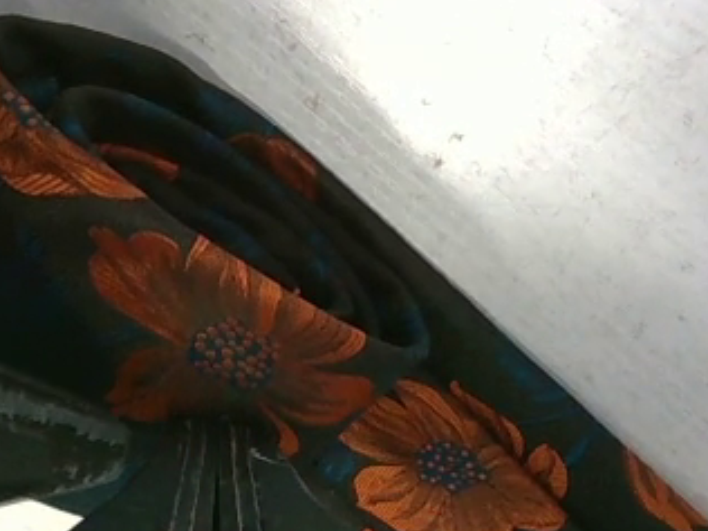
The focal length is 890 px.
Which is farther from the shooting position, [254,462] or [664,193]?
[664,193]

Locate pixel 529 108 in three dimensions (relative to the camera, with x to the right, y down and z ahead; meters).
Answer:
(0.027, -0.025, 0.145)

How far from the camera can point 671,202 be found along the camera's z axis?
143mm

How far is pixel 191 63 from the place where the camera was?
16.2cm

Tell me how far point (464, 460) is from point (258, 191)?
0.06 metres

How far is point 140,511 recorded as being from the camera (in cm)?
9.5

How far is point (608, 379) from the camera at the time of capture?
15.6 cm

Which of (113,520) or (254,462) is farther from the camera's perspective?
(254,462)

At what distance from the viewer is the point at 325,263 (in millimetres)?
153

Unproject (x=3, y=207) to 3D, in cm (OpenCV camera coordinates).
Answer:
(-5.1, -0.9, 12.3)

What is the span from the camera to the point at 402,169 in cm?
15.5

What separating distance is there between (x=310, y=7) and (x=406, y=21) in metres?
0.02

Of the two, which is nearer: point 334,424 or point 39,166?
point 39,166

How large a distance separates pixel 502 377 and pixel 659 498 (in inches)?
1.30

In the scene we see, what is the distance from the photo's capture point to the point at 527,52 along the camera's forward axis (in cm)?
14.2

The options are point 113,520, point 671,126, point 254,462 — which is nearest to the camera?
point 113,520

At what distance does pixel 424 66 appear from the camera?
148 mm

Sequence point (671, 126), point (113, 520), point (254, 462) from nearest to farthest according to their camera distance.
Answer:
1. point (113, 520)
2. point (254, 462)
3. point (671, 126)

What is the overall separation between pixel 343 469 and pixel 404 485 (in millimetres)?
11

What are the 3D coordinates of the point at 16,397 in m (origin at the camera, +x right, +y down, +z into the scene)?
(-0.044, 0.017, 0.111)

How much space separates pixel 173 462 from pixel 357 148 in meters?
0.07

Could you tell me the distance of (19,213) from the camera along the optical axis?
0.12m

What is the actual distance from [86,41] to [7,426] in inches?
2.67
